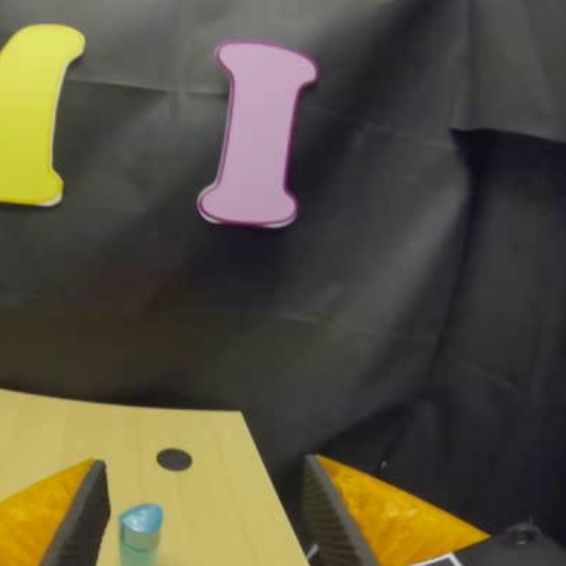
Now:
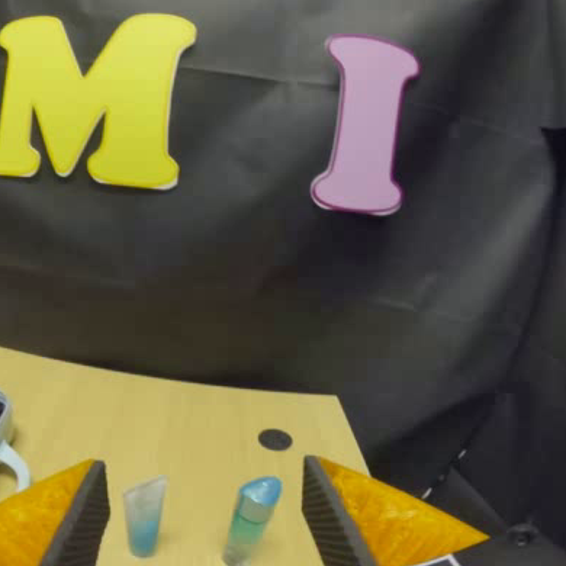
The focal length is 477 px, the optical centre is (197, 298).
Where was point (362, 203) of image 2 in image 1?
[253, 216]
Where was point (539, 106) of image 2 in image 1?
[451, 108]
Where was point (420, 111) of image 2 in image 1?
[318, 118]
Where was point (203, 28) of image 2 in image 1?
[93, 38]
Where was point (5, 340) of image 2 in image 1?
out of view
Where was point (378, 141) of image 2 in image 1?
[270, 150]
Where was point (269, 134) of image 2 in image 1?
[155, 146]
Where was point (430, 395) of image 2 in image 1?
[340, 407]
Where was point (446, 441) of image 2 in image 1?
[363, 454]
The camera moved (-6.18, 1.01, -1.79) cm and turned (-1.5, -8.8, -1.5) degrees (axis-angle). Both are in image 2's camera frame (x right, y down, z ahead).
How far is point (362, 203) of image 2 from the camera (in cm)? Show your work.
Same point in image 1: (253, 216)
Lens distortion: too large to triangulate
Estimated depth ~ 77.1 cm
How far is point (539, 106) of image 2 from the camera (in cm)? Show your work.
Same point in image 1: (451, 108)
Lens distortion: too large to triangulate
Estimated depth ~ 68.9 cm
